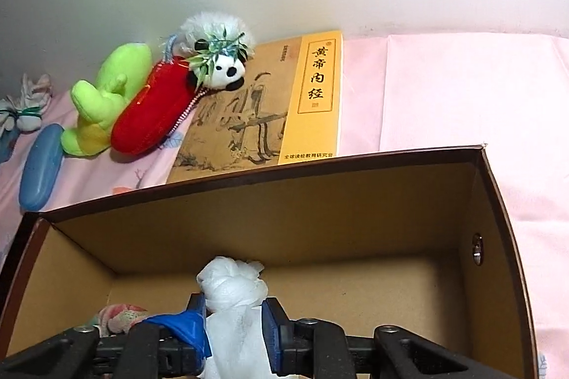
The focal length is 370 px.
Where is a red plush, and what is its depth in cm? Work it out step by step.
Pixel: (158, 105)
Endpoints: (123, 153), (187, 63)
Span in the image = √((187 − 123)² + (153 − 63)²) = 110 px
True span ≈ 14.1 cm
Distance = focal length × true span ÷ span in the image = 370 × 14.1 ÷ 110 = 47.4 cm
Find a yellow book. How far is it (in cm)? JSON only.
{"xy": [282, 116], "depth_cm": 37.7}
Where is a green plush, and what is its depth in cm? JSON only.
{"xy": [123, 74], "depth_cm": 46.8}
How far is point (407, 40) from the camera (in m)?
0.39
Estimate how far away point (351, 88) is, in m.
0.38
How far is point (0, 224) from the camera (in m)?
0.52
